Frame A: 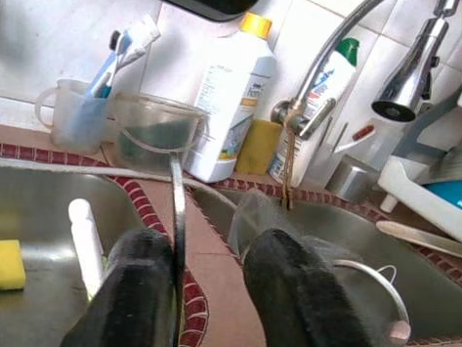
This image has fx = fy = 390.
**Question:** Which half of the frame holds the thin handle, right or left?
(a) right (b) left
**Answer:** b

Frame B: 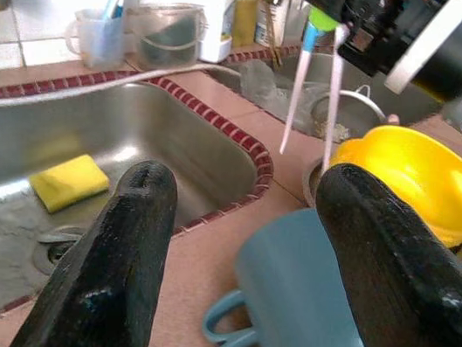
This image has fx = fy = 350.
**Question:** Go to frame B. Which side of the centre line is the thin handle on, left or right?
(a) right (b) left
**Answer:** b

